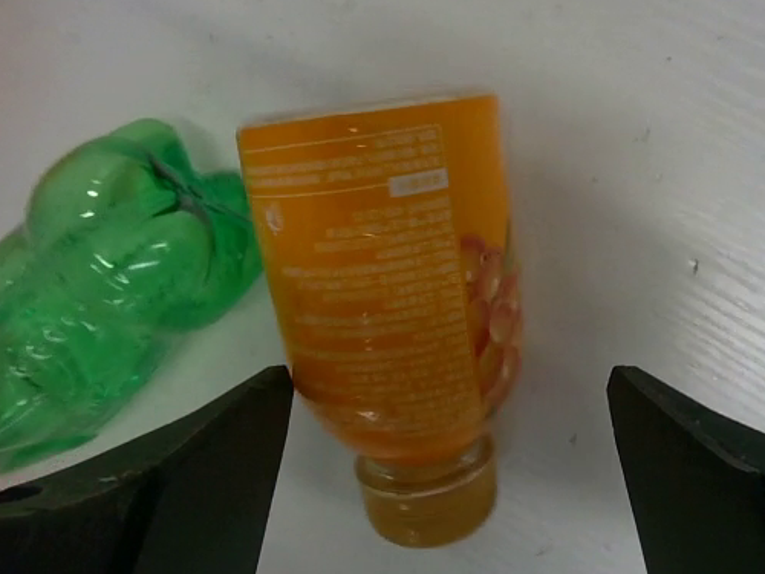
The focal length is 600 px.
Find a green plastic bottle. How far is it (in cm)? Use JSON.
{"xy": [133, 248], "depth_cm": 16.6}
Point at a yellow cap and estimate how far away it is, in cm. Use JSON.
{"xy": [423, 505], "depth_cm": 15.0}
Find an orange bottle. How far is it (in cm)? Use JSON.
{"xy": [381, 199], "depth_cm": 11.7}
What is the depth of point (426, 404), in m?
0.132
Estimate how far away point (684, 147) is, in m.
0.175
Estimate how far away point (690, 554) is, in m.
0.099
